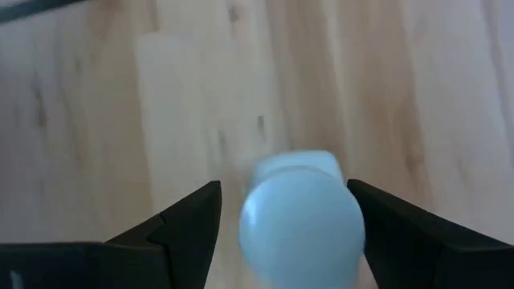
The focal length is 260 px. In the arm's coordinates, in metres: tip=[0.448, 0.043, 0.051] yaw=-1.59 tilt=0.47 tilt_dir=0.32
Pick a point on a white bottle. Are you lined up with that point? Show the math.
White bottle: at (301, 217)
Where the gripper would land: (283, 192)
Error right in the picture ≈ 0.008 m
Error up in the picture ≈ -0.005 m
Picture right, in the arm's axes = (cos(yaw), sin(yaw)) = (cos(-1.59), sin(-1.59)) = (-0.019, -1.000)
Picture up, in the arm's axes = (-sin(yaw), cos(yaw)) = (1.000, -0.019)
Move = error right × picture right + error up × picture up = 0.008 × (-0.019, -1.000) + (-0.005) × (1.000, -0.019) = (-0.005, -0.008) m
New position = tip + move = (0.448, 0.043) + (-0.005, -0.008) = (0.443, 0.035) m
Length of the move = √((-0.005)² + (-0.008)²) = 0.009 m
Lined up (within 0.02 m)? 0.009 < 0.02, so yes
